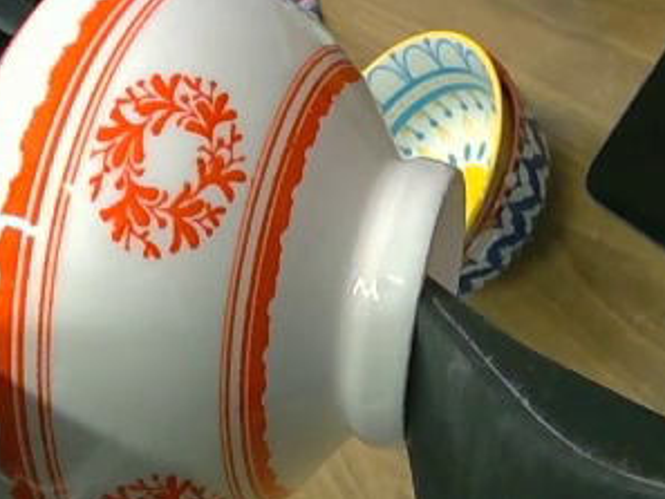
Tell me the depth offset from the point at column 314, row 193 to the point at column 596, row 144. The gap is 26.1 cm.
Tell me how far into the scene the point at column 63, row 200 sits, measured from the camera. The depth is 11.1 cm.
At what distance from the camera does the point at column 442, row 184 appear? That's 13.7 cm.
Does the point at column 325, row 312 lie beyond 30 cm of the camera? no
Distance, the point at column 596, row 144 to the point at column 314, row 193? My estimate is 28.7 cm.
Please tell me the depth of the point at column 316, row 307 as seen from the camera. 12.5 cm from the camera.
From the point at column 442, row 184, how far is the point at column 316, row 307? I get 2.9 cm.
